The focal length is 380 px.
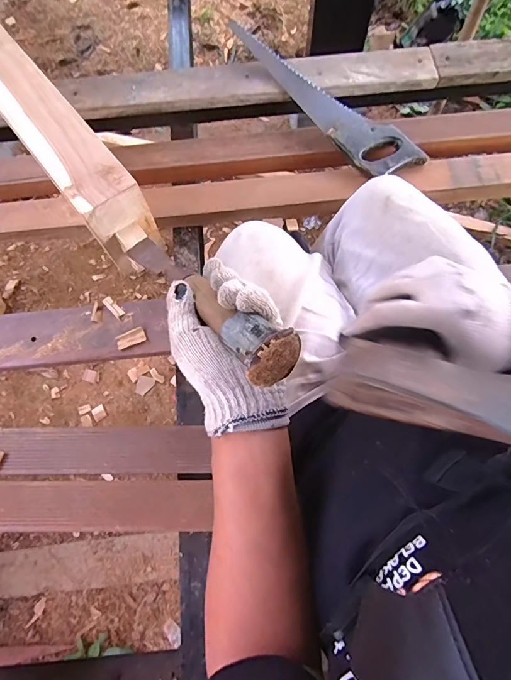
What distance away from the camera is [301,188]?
0.70 metres

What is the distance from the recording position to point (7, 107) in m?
0.53

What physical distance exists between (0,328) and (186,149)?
47.3cm

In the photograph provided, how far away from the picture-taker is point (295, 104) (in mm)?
737

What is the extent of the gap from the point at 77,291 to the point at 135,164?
1.09 meters

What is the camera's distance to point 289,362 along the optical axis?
0.942ft

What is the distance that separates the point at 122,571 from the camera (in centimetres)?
127.7

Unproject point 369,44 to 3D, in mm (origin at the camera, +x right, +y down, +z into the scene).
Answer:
(652, -1695, 2182)

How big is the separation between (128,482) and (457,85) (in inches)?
37.57

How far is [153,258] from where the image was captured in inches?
18.11

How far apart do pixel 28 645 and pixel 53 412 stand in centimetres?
77.2

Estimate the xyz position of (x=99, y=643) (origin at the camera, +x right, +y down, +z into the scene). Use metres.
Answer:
(-0.511, 0.995, 1.244)

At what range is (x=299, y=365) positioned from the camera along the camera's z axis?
1.326 feet

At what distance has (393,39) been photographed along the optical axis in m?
2.20

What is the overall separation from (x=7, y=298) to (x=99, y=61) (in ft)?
4.98

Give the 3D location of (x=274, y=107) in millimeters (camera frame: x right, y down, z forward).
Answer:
(38, -466, 760)

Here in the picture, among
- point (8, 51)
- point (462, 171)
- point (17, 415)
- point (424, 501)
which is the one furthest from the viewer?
point (17, 415)

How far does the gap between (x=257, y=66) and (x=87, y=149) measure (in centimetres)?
45.2

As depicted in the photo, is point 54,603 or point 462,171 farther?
point 54,603

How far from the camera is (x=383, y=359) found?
0.22 m

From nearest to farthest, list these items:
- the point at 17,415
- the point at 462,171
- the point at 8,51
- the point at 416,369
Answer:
the point at 416,369
the point at 8,51
the point at 462,171
the point at 17,415

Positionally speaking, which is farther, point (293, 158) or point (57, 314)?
point (293, 158)

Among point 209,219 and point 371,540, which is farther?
point 209,219
